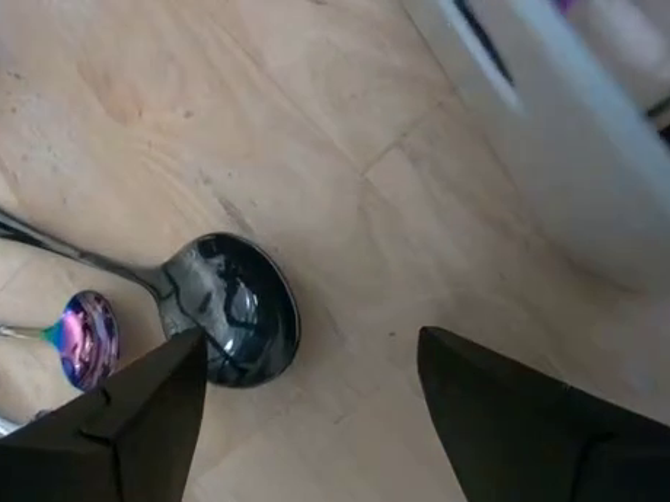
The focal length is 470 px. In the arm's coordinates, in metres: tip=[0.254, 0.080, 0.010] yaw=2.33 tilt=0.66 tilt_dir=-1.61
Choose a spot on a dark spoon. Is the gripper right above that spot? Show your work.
Dark spoon: pixel (227, 315)
Going straight down, the gripper lands at: (334, 340)
Offset right in the image ≈ -0.024 m
Offset up in the image ≈ 0.006 m
Image right, in the arm's axes = (cos(yaw), sin(yaw)) = (cos(2.33), sin(2.33)) = (-0.688, 0.725)
Image up, in the arm's axes = (-sin(yaw), cos(yaw)) = (-0.725, -0.688)
Move = offset right × image right + offset up × image up = -0.024 × (-0.688, 0.725) + 0.006 × (-0.725, -0.688) = (0.012, -0.022) m
Goal = tip + move = (0.254, 0.080) + (0.012, -0.022) = (0.266, 0.058) m
Length of the move = √(0.012² + (-0.022)²) = 0.025 m
Lined up (within 0.02 m)? 0.025 ≥ 0.02, so no
